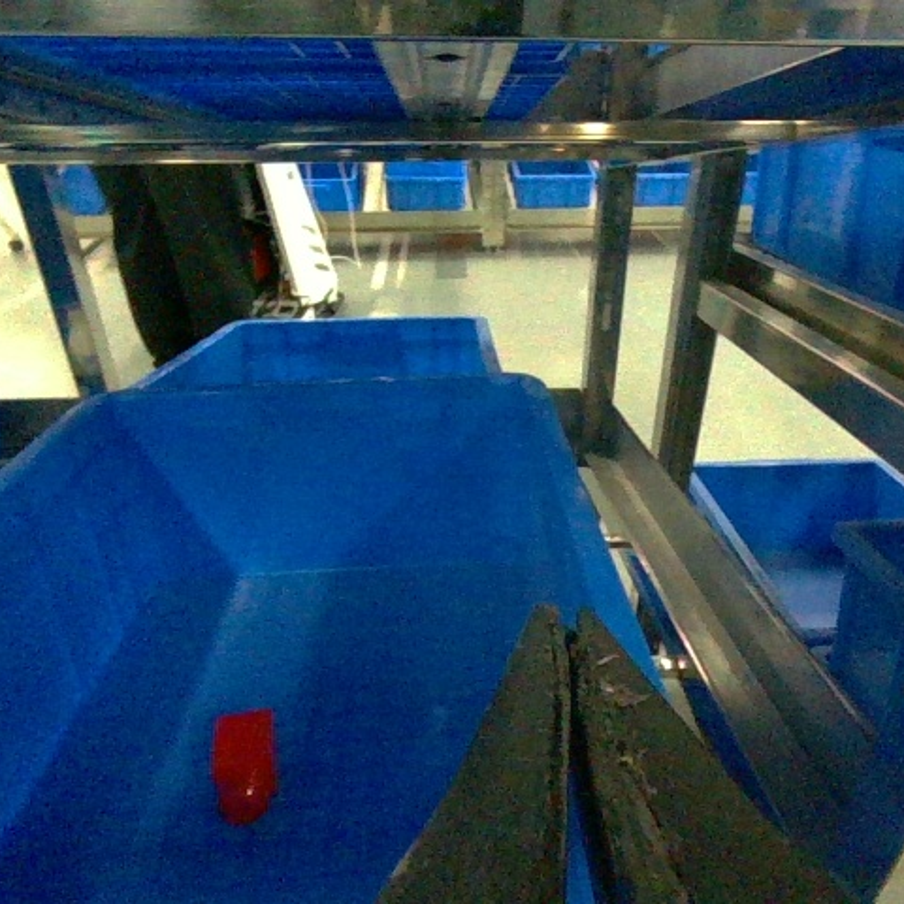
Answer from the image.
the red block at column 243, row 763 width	3.3 cm.
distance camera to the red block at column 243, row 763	39.7 cm.
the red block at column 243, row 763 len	5.7 cm.
